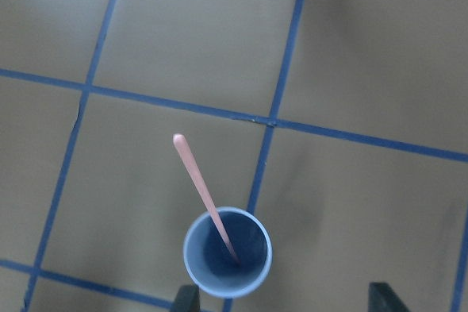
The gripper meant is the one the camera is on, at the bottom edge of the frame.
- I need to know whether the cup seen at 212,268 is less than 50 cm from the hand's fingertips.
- Yes
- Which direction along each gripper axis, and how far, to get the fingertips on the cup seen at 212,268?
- Left 5.8 cm; down 7.4 cm; forward 21.7 cm
